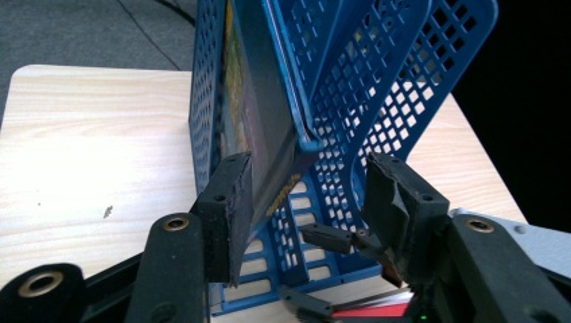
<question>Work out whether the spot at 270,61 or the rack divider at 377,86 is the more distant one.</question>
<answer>rack divider at 377,86</answer>
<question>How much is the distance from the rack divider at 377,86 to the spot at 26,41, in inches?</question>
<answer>53.0</answer>
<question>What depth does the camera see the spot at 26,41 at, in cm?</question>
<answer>106.4</answer>
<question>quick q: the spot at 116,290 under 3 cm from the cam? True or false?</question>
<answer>false</answer>
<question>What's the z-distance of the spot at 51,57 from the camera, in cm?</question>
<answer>106.3</answer>
